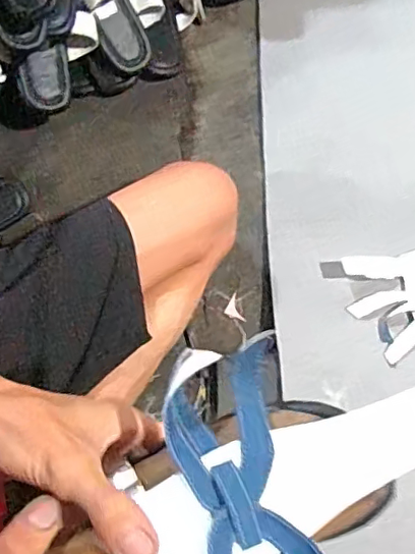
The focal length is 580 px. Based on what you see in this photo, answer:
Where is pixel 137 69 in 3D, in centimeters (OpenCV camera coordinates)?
(-9.1, -26.5, 75.1)

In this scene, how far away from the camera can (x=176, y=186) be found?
632 millimetres

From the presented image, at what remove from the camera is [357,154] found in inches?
31.49

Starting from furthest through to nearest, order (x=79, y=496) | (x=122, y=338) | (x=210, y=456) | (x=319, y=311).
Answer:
(x=319, y=311), (x=122, y=338), (x=210, y=456), (x=79, y=496)

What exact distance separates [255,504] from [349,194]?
552 millimetres

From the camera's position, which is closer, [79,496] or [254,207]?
[79,496]

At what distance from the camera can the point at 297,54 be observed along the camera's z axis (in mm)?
823

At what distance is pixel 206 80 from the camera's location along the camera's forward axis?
2.609 feet

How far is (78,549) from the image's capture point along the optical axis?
11.37 inches

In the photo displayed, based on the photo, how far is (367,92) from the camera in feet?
2.700

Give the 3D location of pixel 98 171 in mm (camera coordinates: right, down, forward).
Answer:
(-149, -141, 777)

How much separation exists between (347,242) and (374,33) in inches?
12.19

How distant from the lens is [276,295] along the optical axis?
29.03 inches

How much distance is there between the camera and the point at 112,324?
600 millimetres

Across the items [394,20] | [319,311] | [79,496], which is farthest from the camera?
[394,20]

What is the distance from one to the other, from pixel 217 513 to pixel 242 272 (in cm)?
47.3

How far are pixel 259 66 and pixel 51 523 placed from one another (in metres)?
0.684

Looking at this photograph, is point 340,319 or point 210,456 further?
point 340,319

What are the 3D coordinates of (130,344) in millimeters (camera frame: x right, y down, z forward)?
(-80, 71, 594)

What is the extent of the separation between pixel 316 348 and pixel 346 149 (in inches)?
10.80

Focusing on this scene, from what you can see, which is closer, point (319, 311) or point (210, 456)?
point (210, 456)

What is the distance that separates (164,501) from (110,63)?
57.0 centimetres

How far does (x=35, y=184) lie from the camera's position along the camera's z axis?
75.8 cm
